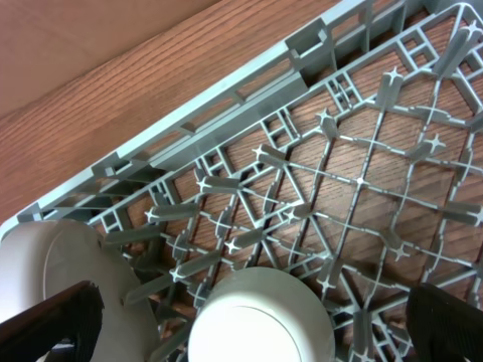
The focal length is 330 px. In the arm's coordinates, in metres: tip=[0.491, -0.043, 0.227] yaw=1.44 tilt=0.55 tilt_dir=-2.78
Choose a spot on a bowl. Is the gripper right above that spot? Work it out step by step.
Bowl: pixel (257, 317)
Spot straight below the gripper: (320, 229)
Gap right in the picture: about -0.036 m
Gap up in the picture: about -0.055 m
Picture right, in the arm's axes = (cos(yaw), sin(yaw)) = (cos(1.44), sin(1.44)) = (0.130, 0.991)
Picture up, in the arm's axes = (-sin(yaw), cos(yaw)) = (-0.991, 0.130)
Move = gap right * picture right + gap up * picture up = -0.036 * (0.130, 0.991) + (-0.055) * (-0.991, 0.130) = (0.050, -0.043) m
New position = tip + move = (0.491, -0.043) + (0.050, -0.043) = (0.541, -0.086) m
Length of the move = sqrt(0.050^2 + (-0.043)^2) = 0.066 m
Lined up (within 0.02 m)? 0.066 >= 0.02, so no
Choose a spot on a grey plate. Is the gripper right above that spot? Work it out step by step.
Grey plate: pixel (54, 282)
Spot straight below the gripper: (320, 229)
Gap right in the picture: about -0.152 m
Gap up in the picture: about -0.025 m
Picture right, in the arm's axes = (cos(yaw), sin(yaw)) = (cos(1.44), sin(1.44)) = (0.130, 0.991)
Picture up, in the arm's axes = (-sin(yaw), cos(yaw)) = (-0.991, 0.130)
Move = gap right * picture right + gap up * picture up = -0.152 * (0.130, 0.991) + (-0.025) * (-0.991, 0.130) = (0.005, -0.154) m
New position = tip + move = (0.491, -0.043) + (0.005, -0.154) = (0.496, -0.197) m
Length of the move = sqrt(0.005^2 + (-0.154)^2) = 0.154 m
Lined up (within 0.02 m)? 0.154 >= 0.02, so no
